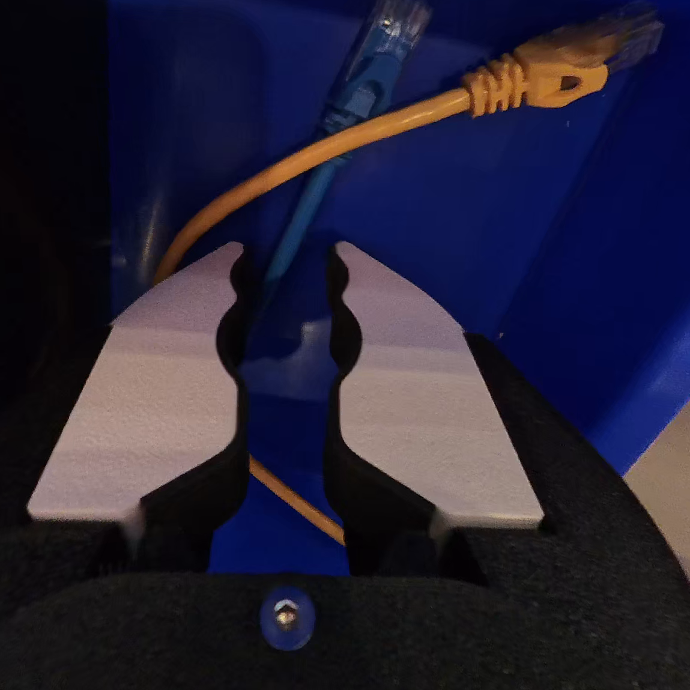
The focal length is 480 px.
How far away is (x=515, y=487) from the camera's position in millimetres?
73

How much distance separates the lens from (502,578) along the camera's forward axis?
64mm

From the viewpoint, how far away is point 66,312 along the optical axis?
0.109 metres

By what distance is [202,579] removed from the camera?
5.5 centimetres

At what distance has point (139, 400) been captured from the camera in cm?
7.7

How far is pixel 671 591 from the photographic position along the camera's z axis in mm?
65

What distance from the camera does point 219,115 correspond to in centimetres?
11.5

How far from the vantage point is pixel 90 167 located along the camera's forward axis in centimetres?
10.6

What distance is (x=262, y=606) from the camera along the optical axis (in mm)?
54
